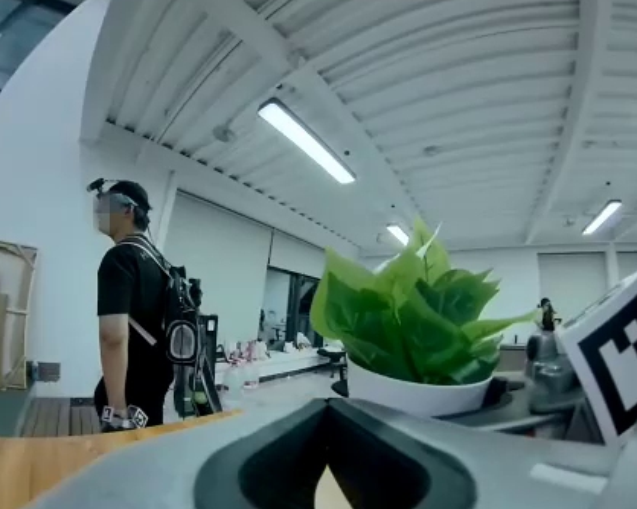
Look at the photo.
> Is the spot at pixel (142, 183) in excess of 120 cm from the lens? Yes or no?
yes
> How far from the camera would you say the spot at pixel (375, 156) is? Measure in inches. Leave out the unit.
92.2
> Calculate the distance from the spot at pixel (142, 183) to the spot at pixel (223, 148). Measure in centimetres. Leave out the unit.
101.1
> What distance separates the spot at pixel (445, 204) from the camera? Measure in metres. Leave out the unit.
3.291
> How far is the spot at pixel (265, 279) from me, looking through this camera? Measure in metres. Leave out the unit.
4.082
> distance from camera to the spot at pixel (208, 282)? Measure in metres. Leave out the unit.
3.090
